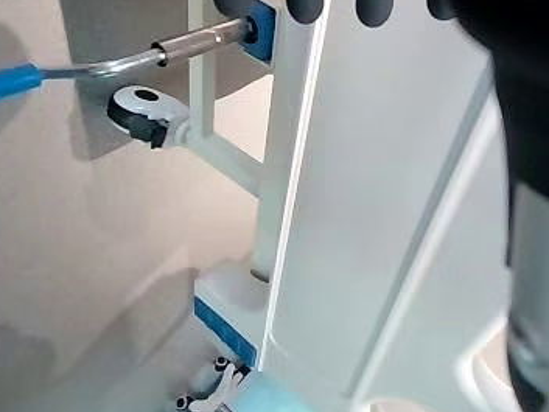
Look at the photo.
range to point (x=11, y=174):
77 cm.
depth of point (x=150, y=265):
113 cm.
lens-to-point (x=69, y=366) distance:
112 cm.
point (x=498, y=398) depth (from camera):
36 cm.
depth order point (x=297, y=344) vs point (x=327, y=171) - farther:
Point (x=297, y=344).
